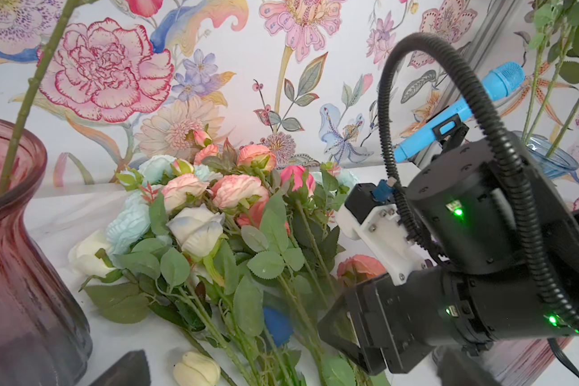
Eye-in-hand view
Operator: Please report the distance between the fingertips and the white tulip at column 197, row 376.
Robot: It's 225mm.
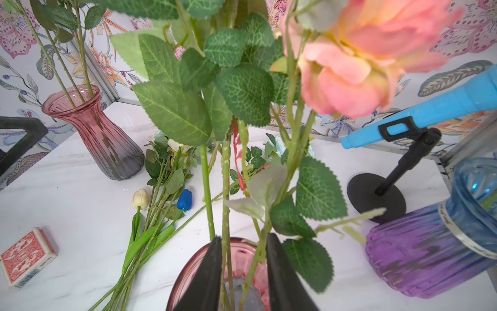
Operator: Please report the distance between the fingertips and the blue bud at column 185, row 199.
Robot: It's 335mm.
